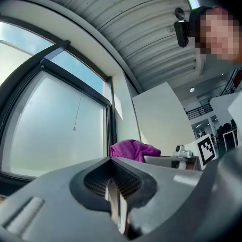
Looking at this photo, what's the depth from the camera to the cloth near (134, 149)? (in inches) The cloth near (134, 149) sits about 5.6 in away.
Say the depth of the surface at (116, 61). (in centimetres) Somewhere near 106.1 cm.
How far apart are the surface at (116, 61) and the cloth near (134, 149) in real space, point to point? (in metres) ~1.457 m
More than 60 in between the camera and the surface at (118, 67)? No
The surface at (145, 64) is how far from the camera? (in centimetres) Around 134.8 cm.
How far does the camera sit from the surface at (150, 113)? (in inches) Its depth is about 25.0 in.
